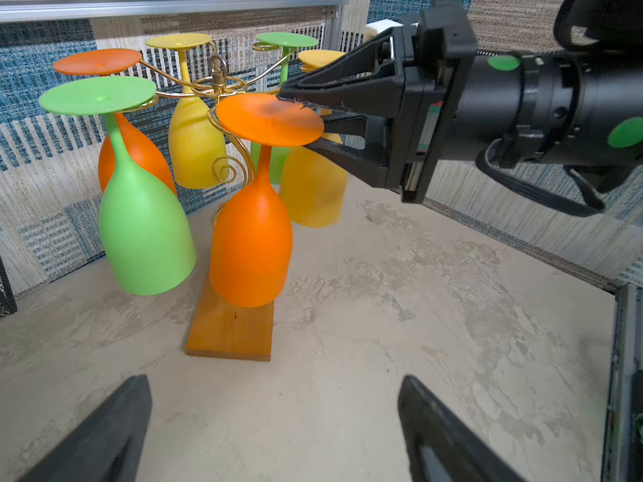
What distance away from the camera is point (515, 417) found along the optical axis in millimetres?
438

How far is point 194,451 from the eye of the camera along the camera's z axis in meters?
0.332

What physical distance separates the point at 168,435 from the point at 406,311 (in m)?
0.390

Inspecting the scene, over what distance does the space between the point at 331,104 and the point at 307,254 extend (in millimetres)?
428

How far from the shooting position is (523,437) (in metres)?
0.422

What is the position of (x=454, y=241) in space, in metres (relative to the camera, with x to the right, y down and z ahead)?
(0.274, -0.003, 0.686)

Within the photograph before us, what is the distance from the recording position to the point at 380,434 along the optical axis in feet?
1.273

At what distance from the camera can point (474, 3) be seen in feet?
1.907

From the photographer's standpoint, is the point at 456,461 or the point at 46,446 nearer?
the point at 456,461

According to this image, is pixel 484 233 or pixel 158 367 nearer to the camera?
pixel 158 367

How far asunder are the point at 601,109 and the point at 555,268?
0.601m

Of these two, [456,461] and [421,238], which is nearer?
[456,461]

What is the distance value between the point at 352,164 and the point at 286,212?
88mm

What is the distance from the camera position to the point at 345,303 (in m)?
0.520

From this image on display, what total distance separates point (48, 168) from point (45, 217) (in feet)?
0.269

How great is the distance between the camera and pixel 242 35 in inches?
22.19

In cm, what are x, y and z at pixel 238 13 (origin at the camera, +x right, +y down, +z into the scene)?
(-16.2, -41.7, 53.3)

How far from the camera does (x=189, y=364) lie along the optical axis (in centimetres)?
39.7

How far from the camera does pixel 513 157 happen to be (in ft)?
0.602

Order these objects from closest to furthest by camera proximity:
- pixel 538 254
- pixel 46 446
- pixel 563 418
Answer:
pixel 46 446 < pixel 563 418 < pixel 538 254

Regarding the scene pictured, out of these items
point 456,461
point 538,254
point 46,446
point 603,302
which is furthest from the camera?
point 538,254

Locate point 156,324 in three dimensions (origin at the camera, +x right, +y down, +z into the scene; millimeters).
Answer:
(-259, 123, 428)

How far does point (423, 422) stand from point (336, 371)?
36.1 cm
